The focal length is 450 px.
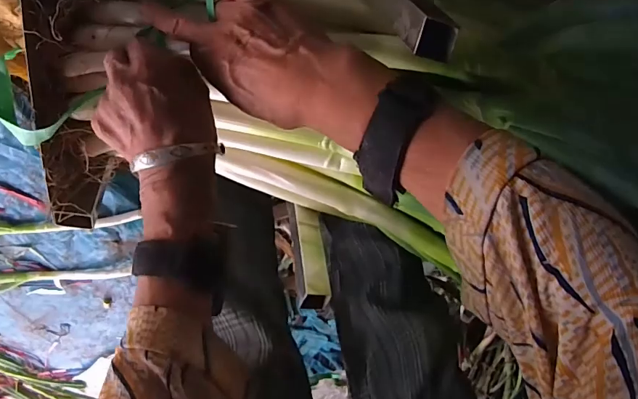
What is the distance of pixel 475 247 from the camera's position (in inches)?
7.95

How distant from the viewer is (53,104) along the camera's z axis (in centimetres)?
30.8

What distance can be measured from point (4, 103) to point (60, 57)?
6.3cm

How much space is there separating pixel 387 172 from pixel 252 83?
10.5 centimetres

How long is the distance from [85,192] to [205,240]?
0.608 ft

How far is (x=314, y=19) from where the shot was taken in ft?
0.92

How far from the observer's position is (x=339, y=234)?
64.0cm

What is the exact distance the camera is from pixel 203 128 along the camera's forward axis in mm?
293

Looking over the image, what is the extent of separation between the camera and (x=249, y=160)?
1.320ft

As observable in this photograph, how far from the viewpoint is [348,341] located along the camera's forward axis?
1.781ft

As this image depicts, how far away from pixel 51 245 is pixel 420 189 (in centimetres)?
90.8

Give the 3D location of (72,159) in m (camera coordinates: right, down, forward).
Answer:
(-0.215, -0.035, 0.350)

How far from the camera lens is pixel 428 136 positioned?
219mm

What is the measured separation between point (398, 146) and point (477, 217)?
5.3 centimetres

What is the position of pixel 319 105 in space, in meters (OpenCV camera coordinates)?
(0.001, -0.053, 0.251)

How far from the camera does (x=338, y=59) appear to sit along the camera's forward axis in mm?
249

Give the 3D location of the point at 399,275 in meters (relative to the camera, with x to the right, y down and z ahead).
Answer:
(0.102, 0.093, 0.546)
